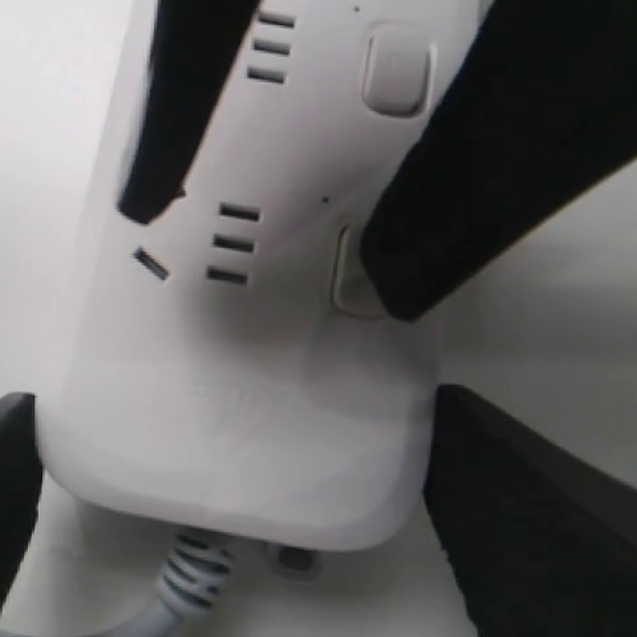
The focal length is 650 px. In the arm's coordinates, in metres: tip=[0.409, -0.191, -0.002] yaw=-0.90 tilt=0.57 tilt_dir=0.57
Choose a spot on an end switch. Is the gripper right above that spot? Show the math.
End switch: pixel (340, 272)
Going straight down, the gripper lands at: (236, 462)
Error right in the image ≈ 0.018 m
Error up in the image ≈ 0.033 m
Image right, in the arm's axes = (cos(yaw), sin(yaw)) = (cos(-0.90), sin(-0.90)) = (0.622, -0.783)
Image up, in the arm's axes = (-sin(yaw), cos(yaw)) = (0.783, 0.622)
Move = error right * image right + error up * image up = 0.018 * (0.622, -0.783) + 0.033 * (0.783, 0.622) = (0.037, 0.006) m
New position = tip + move = (0.409, -0.191) + (0.037, 0.006) = (0.446, -0.185) m
Distance to move = sqrt(0.037^2 + 0.006^2) = 0.037 m
Lined up (within 0.02 m)? 0.037 >= 0.02, so no
